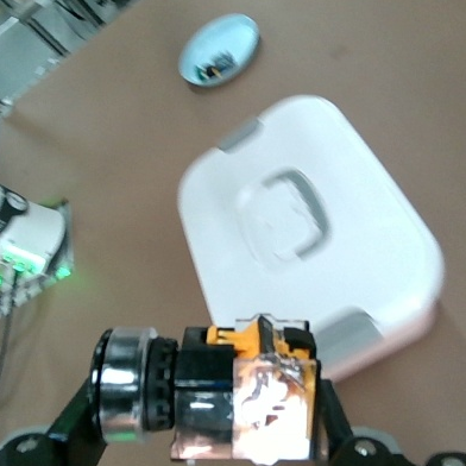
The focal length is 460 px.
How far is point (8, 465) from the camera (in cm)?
10.5
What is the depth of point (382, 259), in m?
0.435
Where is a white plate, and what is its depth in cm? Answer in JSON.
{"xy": [231, 35], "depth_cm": 98.0}
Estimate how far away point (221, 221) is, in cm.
55.7
